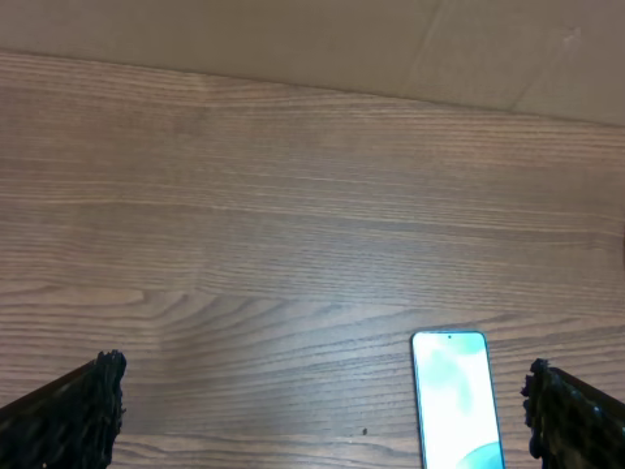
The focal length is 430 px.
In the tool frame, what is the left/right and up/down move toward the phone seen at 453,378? Move the gripper 0.116 meters right and 0.227 meters down.
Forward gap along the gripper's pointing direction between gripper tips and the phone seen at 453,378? About 0.231 meters.
